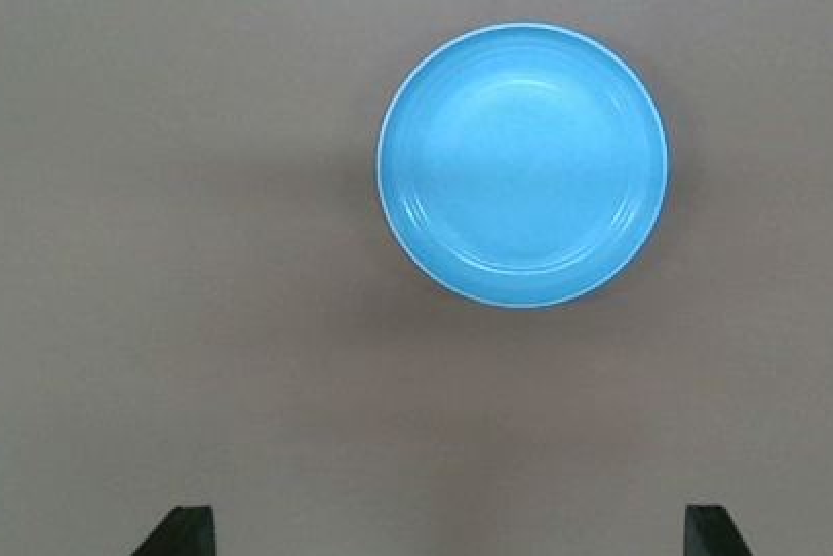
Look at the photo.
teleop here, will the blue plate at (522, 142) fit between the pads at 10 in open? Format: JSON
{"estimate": true}
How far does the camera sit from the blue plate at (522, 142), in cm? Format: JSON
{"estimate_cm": 55.5}
